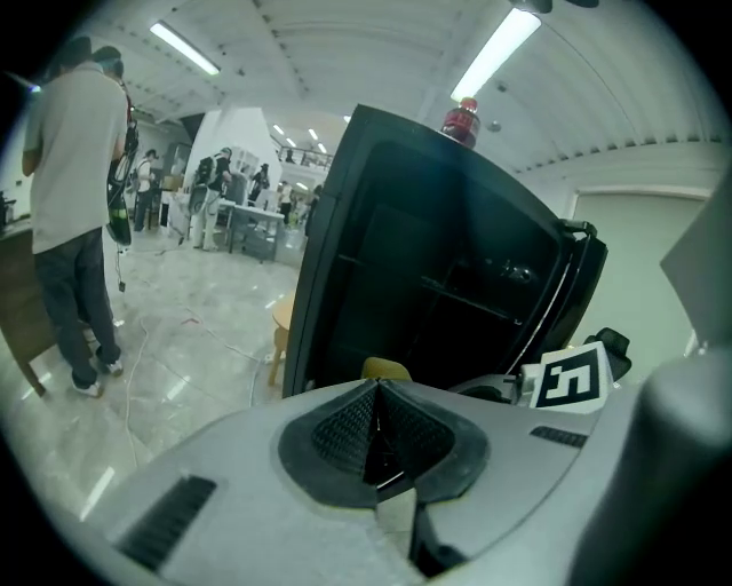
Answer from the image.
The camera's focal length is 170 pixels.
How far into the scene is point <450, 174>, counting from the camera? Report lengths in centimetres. roughly 16.8 centimetres
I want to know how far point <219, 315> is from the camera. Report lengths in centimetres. roughly 114.0 centimetres
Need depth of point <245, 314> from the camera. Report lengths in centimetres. roughly 129.4 centimetres
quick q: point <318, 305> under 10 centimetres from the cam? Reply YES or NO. NO
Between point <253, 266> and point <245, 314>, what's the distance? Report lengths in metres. roughly 1.221 metres
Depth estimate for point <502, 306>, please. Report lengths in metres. roughly 0.266 metres
